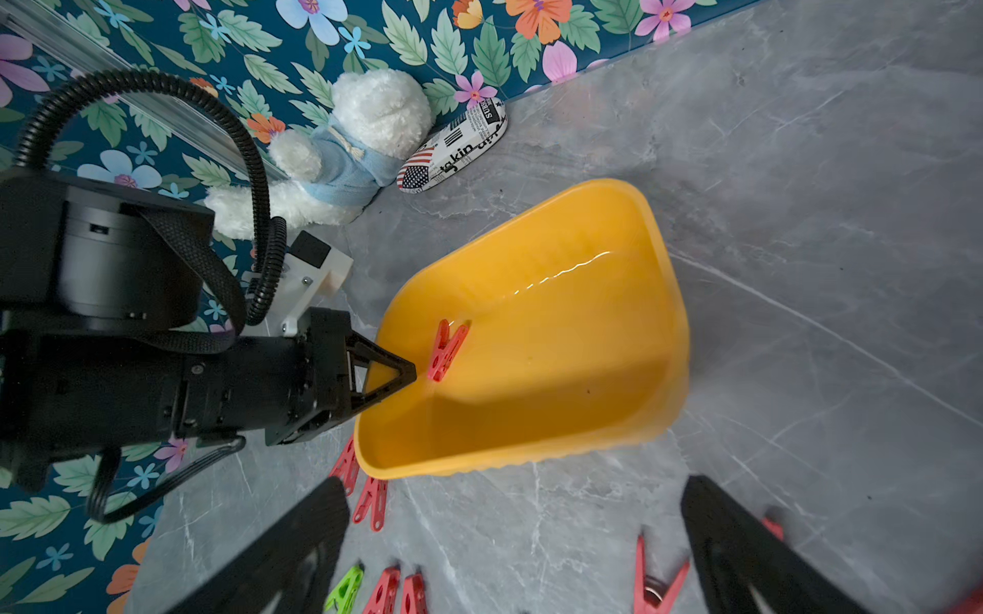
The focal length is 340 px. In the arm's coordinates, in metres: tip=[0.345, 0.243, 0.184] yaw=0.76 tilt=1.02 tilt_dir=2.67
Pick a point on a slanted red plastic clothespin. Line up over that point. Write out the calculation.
Slanted red plastic clothespin: pixel (384, 593)
Where the gripper would land: (628, 492)
Error right in the image ≈ -0.196 m
Error up in the image ≈ -0.071 m
Image right, in the arm's axes = (cos(yaw), sin(yaw)) = (cos(0.76), sin(0.76)) = (0.725, 0.689)
Image up, in the arm's axes = (-sin(yaw), cos(yaw)) = (-0.689, 0.725)
Move = error right × image right + error up × image up = -0.196 × (0.725, 0.689) + (-0.071) × (-0.689, 0.725) = (-0.093, -0.187) m
Goal = tip + move = (0.345, 0.243) + (-0.093, -0.187) = (0.252, 0.056) m
Distance to move = √((-0.093)² + (-0.187)²) = 0.209 m
Already lined up (within 0.02 m)? 0.209 ≥ 0.02, so no
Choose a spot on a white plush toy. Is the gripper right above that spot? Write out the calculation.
White plush toy: pixel (339, 162)
Where the gripper would land: (628, 492)
Error right in the image ≈ -0.274 m
Error up in the image ≈ 0.330 m
Image right, in the arm's axes = (cos(yaw), sin(yaw)) = (cos(0.76), sin(0.76)) = (0.725, 0.689)
Image up, in the arm's axes = (-sin(yaw), cos(yaw)) = (-0.689, 0.725)
Move = error right × image right + error up × image up = -0.274 × (0.725, 0.689) + 0.330 × (-0.689, 0.725) = (-0.426, 0.050) m
Goal = tip + move = (0.345, 0.243) + (-0.426, 0.050) = (-0.081, 0.293) m
Distance to move = √((-0.426)² + 0.050²) = 0.429 m
Lined up (within 0.02 m)? 0.429 ≥ 0.02, so no
